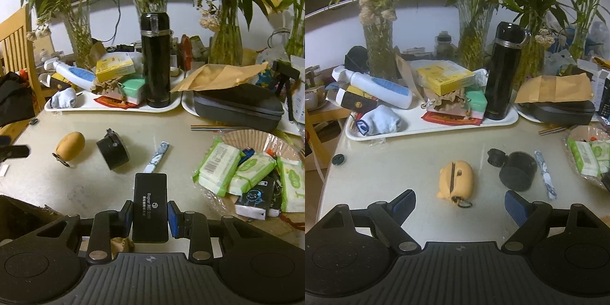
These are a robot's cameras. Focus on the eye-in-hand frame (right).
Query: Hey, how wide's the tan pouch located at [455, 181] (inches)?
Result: 2.1
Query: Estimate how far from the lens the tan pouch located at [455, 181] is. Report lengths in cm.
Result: 25.7
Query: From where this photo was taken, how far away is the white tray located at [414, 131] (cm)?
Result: 36.3
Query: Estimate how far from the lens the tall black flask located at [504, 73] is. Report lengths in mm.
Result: 362
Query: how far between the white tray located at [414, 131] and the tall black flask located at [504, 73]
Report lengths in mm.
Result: 234
